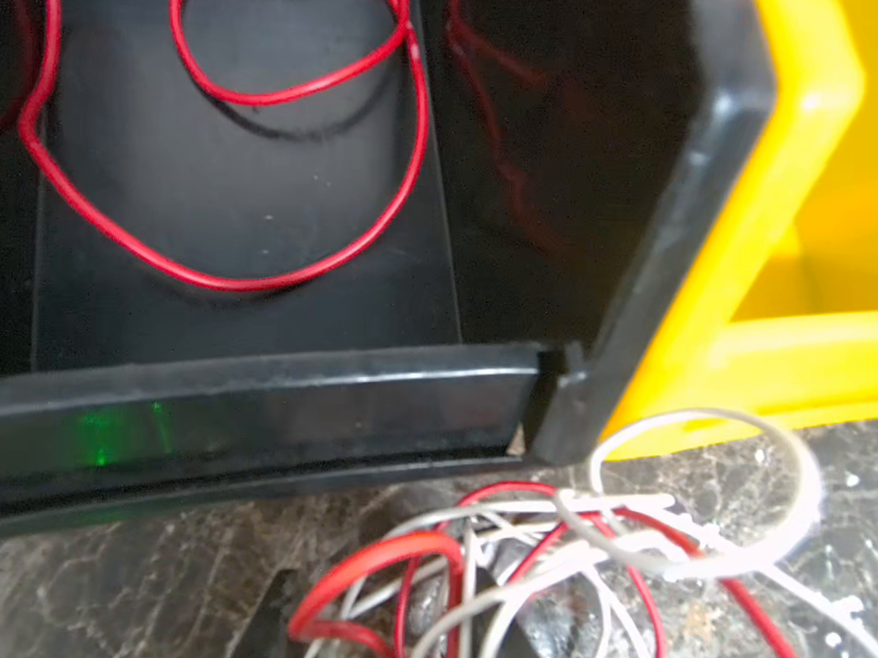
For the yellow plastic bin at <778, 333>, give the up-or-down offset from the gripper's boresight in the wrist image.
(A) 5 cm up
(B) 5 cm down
(A)

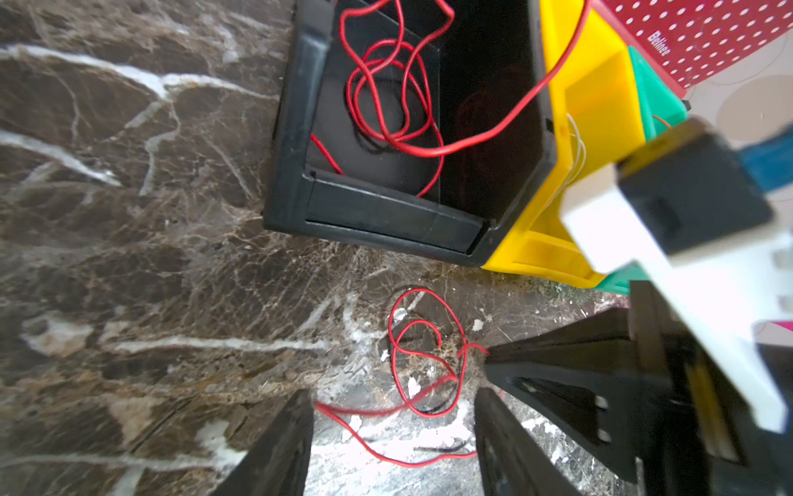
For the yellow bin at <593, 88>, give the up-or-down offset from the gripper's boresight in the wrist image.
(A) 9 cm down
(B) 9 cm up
(B)

